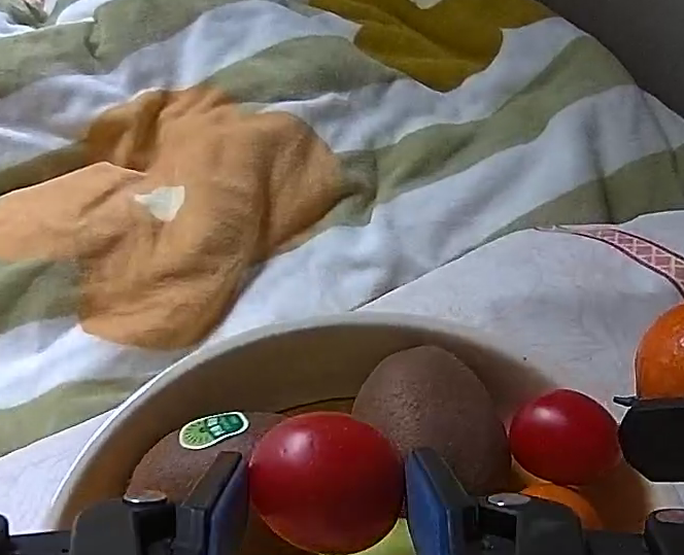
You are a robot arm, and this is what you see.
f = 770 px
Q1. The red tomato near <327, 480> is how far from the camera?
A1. Depth: 0.147 meters.

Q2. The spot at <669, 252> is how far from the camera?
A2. Depth: 0.328 meters.

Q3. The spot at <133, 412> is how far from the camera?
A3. Depth: 0.234 meters.

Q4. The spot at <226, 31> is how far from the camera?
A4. Depth: 0.686 meters.

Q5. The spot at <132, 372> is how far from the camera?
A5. Depth: 0.491 meters.

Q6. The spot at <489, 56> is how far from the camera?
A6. Depth: 0.690 meters.

